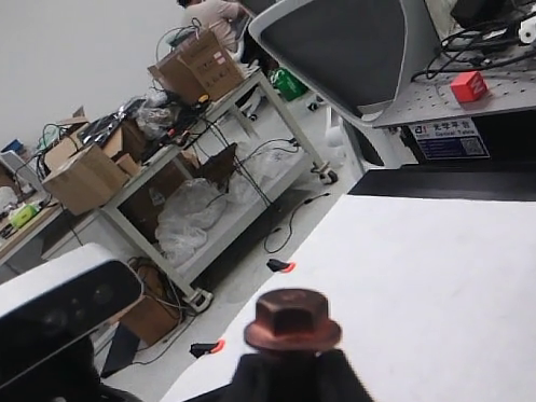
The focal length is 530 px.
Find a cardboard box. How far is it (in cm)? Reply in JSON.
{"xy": [151, 320], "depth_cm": 257.3}
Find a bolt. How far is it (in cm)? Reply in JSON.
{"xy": [292, 322], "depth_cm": 10.3}
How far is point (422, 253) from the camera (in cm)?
64.1
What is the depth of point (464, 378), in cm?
47.4
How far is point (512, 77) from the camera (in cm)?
69.5
